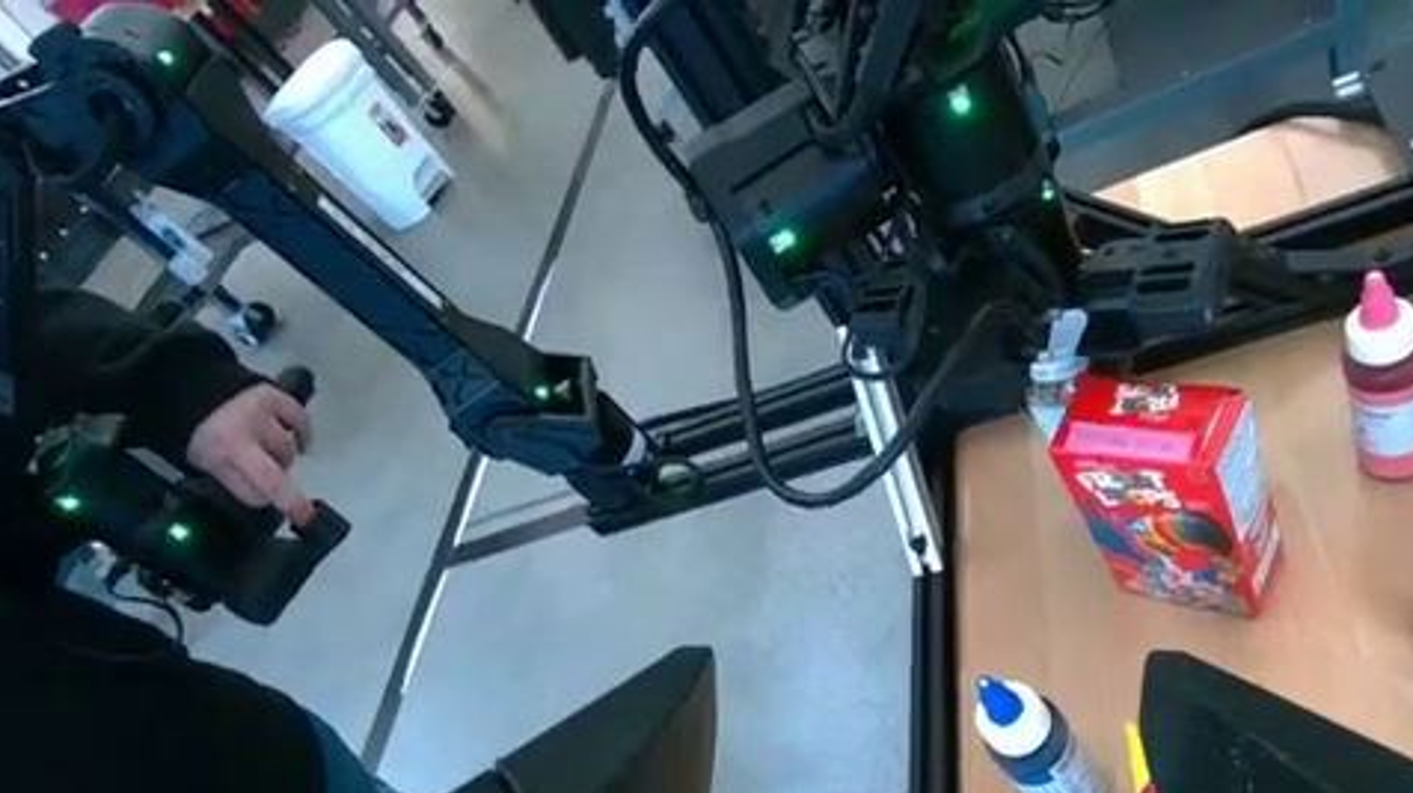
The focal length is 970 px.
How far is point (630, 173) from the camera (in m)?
3.25
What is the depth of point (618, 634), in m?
1.98
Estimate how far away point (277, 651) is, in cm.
257.6
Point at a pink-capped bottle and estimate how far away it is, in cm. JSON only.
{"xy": [1390, 351], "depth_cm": 40.6}
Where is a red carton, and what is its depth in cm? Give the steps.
Position in the image: (1159, 441)
Endpoints: (1069, 487), (1270, 504)
Size in the image = √((1270 − 1069)² + (504 − 487)²) = 202 px
Actual size ≈ 8.8 cm
Distance from the camera = focal length × actual size ÷ size in the image = 970 × 8.8 ÷ 202 = 42.3 cm
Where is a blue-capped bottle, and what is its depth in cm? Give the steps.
Position in the image: (1034, 746)
Endpoints: (1008, 773), (1069, 730)
Size in the image = √((1069 − 1008)² + (773 − 730)²) = 75 px
Actual size ≈ 3.0 cm
Distance from the camera = focal length × actual size ÷ size in the image = 970 × 3.0 ÷ 75 = 38.8 cm
